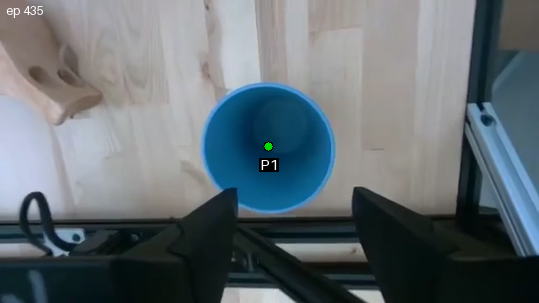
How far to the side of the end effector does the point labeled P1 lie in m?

left by 0.014m

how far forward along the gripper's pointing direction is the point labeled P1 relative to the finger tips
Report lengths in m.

0.155m

